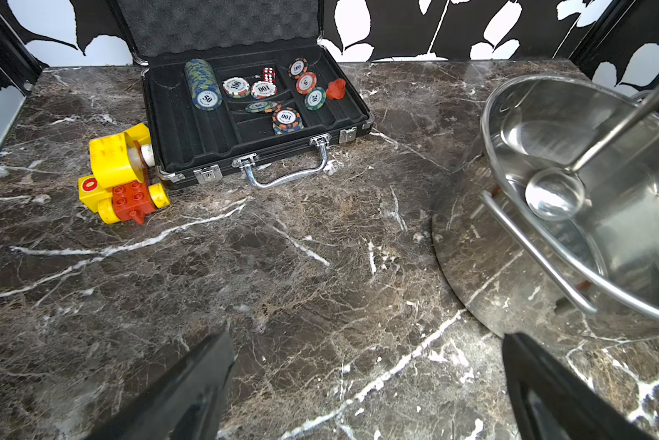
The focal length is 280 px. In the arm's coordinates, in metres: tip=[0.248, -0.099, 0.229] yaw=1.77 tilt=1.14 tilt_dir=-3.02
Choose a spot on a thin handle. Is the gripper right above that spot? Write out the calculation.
Thin handle: at (501, 217)
Where the gripper would land: (328, 393)
Error right in the picture ≈ 0.114 m
Error up in the picture ≈ 0.095 m
Picture right, in the arm's axes = (cos(yaw), sin(yaw)) = (cos(1.77), sin(1.77)) = (-0.198, 0.980)
Picture up, in the arm's axes = (-sin(yaw), cos(yaw)) = (-0.980, -0.198)
Move = error right * picture right + error up * picture up = 0.114 * (-0.198, 0.980) + 0.095 * (-0.980, -0.198) = (-0.116, 0.093) m
New position = tip + move = (0.248, -0.099) + (-0.116, 0.093) = (0.132, -0.006) m
Length of the move = sqrt((-0.116)^2 + 0.093^2) = 0.149 m
Lined up (within 0.02 m)? 0.149 >= 0.02, so no
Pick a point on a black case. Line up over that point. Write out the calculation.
Black case: at (207, 144)
Where the gripper would land: (328, 393)
Error right in the picture ≈ -0.184 m
Error up in the picture ≈ 0.254 m
Picture right, in the arm's axes = (cos(yaw), sin(yaw)) = (cos(1.77), sin(1.77)) = (-0.198, 0.980)
Picture up, in the arm's axes = (-sin(yaw), cos(yaw)) = (-0.980, -0.198)
Move = error right * picture right + error up * picture up = -0.184 * (-0.198, 0.980) + 0.254 * (-0.980, -0.198) = (-0.212, -0.231) m
New position = tip + move = (0.248, -0.099) + (-0.212, -0.231) = (0.036, -0.330) m
Length of the move = sqrt((-0.212)^2 + (-0.231)^2) = 0.314 m
Lined up already (within 0.02 m)? 0.314 >= 0.02, so no
